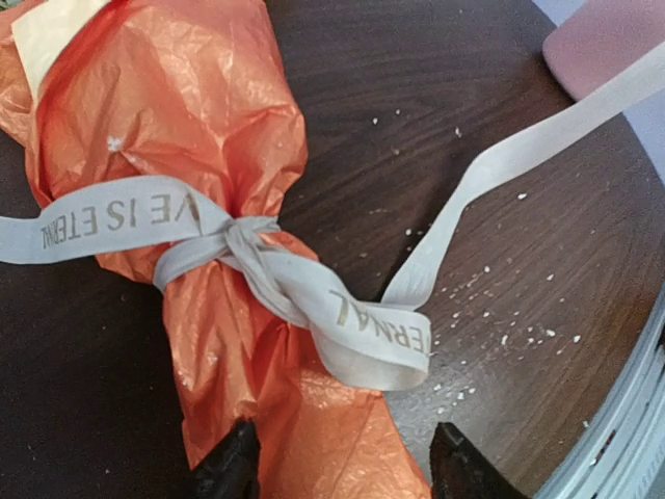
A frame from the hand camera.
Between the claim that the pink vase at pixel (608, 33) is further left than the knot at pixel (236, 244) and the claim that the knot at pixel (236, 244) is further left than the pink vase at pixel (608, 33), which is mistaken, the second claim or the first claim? The first claim
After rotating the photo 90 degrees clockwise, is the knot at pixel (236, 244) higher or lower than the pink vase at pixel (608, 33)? Higher
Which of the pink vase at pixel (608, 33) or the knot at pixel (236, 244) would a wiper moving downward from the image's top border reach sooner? The pink vase
